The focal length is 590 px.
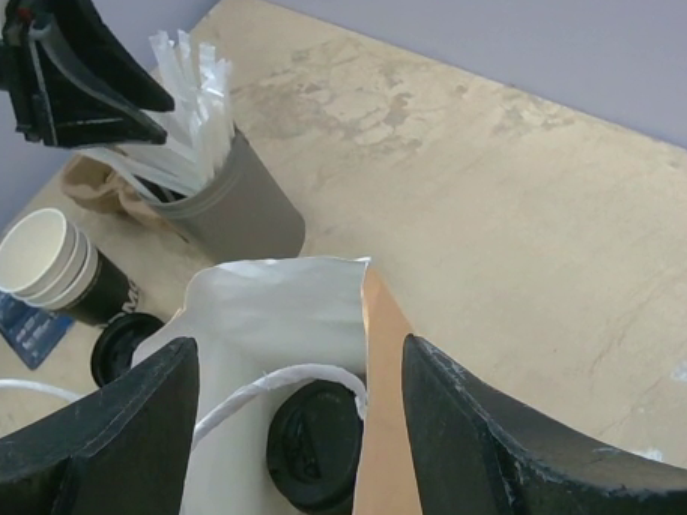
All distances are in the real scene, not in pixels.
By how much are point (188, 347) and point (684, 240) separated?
48.0 centimetres

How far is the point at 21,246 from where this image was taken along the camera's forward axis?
1.814 ft

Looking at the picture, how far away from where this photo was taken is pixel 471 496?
8.8 centimetres

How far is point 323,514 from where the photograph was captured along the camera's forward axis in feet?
1.16

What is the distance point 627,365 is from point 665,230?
123 mm

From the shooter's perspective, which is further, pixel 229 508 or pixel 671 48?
pixel 671 48

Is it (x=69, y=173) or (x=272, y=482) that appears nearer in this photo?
(x=272, y=482)

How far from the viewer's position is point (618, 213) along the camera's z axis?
527 millimetres

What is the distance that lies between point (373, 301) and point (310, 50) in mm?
583

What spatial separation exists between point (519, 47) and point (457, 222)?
0.18m

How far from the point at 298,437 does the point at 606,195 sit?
1.146 ft

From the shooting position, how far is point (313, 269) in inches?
11.16

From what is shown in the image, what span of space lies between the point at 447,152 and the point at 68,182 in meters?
0.45

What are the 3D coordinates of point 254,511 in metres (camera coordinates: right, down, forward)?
(-0.055, 0.158, 0.359)

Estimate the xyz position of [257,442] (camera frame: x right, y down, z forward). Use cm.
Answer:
(-5.6, 12.1, 37.9)

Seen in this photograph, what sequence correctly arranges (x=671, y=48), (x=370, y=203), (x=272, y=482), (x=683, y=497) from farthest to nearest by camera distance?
(x=370, y=203) → (x=671, y=48) → (x=272, y=482) → (x=683, y=497)

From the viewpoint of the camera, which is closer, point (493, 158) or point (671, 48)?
point (671, 48)

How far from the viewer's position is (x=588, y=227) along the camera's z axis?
1.738 feet

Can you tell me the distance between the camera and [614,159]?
55.3 centimetres

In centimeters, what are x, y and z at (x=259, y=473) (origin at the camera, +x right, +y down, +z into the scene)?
(-5.5, 14.0, 37.4)

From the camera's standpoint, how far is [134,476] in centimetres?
9.1

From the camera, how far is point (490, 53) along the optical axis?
61.4cm

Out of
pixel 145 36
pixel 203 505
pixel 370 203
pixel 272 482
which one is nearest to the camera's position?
pixel 203 505
